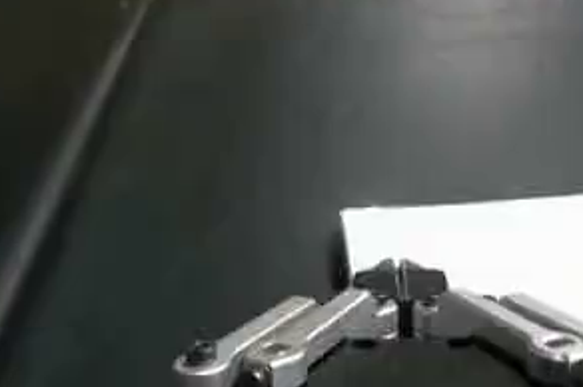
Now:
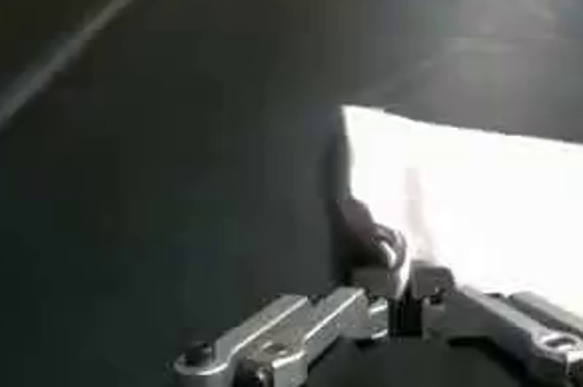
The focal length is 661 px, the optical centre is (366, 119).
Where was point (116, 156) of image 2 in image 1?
[148, 222]
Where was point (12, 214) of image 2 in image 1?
[83, 291]
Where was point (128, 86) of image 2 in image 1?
[142, 153]
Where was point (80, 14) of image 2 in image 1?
[86, 87]
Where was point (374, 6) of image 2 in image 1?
[335, 20]
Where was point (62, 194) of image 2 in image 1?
[115, 266]
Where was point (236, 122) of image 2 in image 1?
[236, 170]
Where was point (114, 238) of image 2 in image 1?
[163, 295]
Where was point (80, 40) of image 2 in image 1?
[92, 114]
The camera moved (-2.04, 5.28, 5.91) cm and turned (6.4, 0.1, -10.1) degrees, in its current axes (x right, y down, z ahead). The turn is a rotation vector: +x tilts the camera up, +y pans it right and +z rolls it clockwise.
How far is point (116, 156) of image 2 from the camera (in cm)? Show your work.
Match in image 1: (148, 222)
Lens distortion: small
Corrected for the turn = (148, 222) rotated by (-6.4, -0.1, 10.1) degrees = (121, 258)
Shift in y = 258 - 156 = 102 px
Pixels from centre = 258 - 119 = 139 px
Depth = (focal length × move down - pixels from centre × move ahead) / shift = (661 × 5.28 - 139 × 5.91) / 102 = (3490.08 - 821.49) / 102 = 2668.59 / 102 = 26.2 cm
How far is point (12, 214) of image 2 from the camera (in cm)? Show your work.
Match in image 1: (83, 291)
Lens distortion: small
Corrected for the turn = (83, 291) rotated by (-6.4, -0.1, 10.1) degrees = (39, 317)
Shift in y = 317 - 214 = 103 px
Pixels from centre = 317 - 119 = 198 px
Depth = (focal length × move down - pixels from centre × move ahead) / shift = (661 × 5.28 - 198 × 5.91) / 103 = (3490.08 - 1170.18) / 103 = 2319.9 / 103 = 22.5 cm
